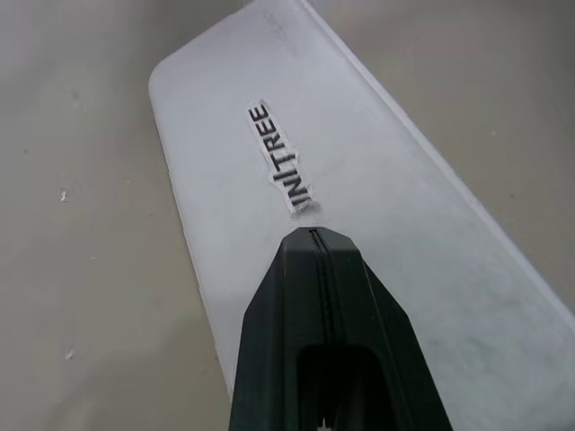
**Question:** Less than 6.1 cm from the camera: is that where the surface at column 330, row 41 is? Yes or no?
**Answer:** no

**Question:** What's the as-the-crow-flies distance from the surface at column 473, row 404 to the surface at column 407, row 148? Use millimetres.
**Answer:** 67

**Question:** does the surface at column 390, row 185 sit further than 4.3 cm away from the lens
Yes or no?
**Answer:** yes

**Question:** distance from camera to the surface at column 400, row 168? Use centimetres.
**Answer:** 10.1

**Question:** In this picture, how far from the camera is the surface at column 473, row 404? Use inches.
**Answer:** 3.0

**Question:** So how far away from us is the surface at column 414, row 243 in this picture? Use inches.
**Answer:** 3.6

